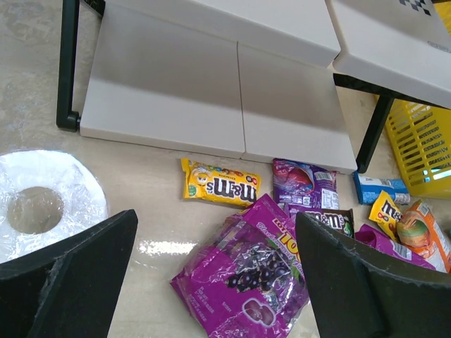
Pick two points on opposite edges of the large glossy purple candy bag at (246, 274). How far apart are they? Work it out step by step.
Real span: about 13.0 cm
Edges: (213, 240), (293, 323)
Span in the image = sqrt((293 - 213)^2 + (323 - 240)^2) = 115 px
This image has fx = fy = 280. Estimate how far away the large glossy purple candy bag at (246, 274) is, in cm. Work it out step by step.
Depth = focal length * real span / span in the image = 280 * 13.0 / 115 = 31.7 cm
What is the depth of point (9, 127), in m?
0.33
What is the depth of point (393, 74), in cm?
27.5
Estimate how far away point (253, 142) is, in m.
0.43
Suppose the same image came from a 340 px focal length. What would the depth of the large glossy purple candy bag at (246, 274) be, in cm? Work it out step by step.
Depth = focal length * real span / span in the image = 340 * 13.0 / 115 = 38.4 cm
